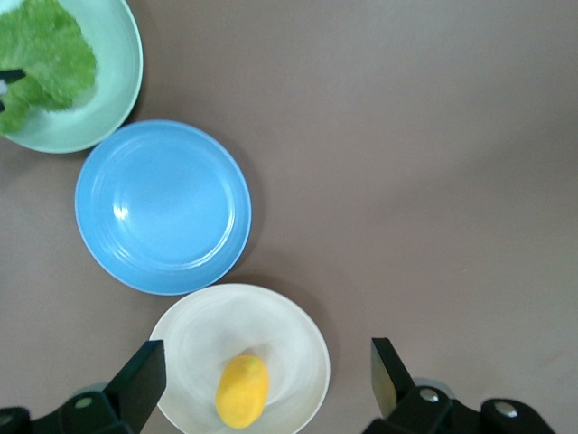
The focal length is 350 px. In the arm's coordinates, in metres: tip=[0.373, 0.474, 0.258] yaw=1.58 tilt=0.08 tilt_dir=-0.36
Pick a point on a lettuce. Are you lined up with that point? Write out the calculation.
Lettuce: at (42, 42)
Where the gripper would land: (286, 227)
Error right in the picture ≈ -0.244 m
Error up in the picture ≈ 0.199 m
Picture right, in the arm's axes = (cos(yaw), sin(yaw)) = (cos(1.58), sin(1.58)) = (-0.009, 1.000)
Picture up, in the arm's axes = (-sin(yaw), cos(yaw)) = (-1.000, -0.009)
Move = error right × picture right + error up × picture up = -0.244 × (-0.009, 1.000) + 0.199 × (-1.000, -0.009) = (-0.197, -0.246) m
Goal = tip + move = (0.373, 0.474) + (-0.197, -0.246) = (0.176, 0.228) m
Length of the move = √((-0.197)² + (-0.246)²) = 0.315 m
Lined up (within 0.02 m)? 0.315 ≥ 0.02, so no
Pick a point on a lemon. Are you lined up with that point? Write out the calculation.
Lemon: at (244, 384)
Where the gripper would land: (286, 227)
Error right in the picture ≈ -0.048 m
Error up in the picture ≈ -0.164 m
Picture right, in the arm's axes = (cos(yaw), sin(yaw)) = (cos(1.58), sin(1.58)) = (-0.009, 1.000)
Picture up, in the arm's axes = (-sin(yaw), cos(yaw)) = (-1.000, -0.009)
Move = error right × picture right + error up × picture up = -0.048 × (-0.009, 1.000) + (-0.164) × (-1.000, -0.009) = (0.164, -0.047) m
Goal = tip + move = (0.373, 0.474) + (0.164, -0.047) = (0.537, 0.427) m
Length of the move = √(0.164² + (-0.047)²) = 0.171 m
Lined up (within 0.02 m)? 0.171 ≥ 0.02, so no
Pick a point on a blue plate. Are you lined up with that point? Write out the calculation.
Blue plate: at (163, 201)
Where the gripper would land: (286, 227)
Error right in the picture ≈ -0.142 m
Error up in the picture ≈ 0.033 m
Picture right, in the arm's axes = (cos(yaw), sin(yaw)) = (cos(1.58), sin(1.58)) = (-0.009, 1.000)
Picture up, in the arm's axes = (-sin(yaw), cos(yaw)) = (-1.000, -0.009)
Move = error right × picture right + error up × picture up = -0.142 × (-0.009, 1.000) + 0.033 × (-1.000, -0.009) = (-0.032, -0.142) m
Goal = tip + move = (0.373, 0.474) + (-0.032, -0.142) = (0.341, 0.332) m
Length of the move = √((-0.032)² + (-0.142)²) = 0.146 m
Lined up (within 0.02 m)? 0.146 ≥ 0.02, so no
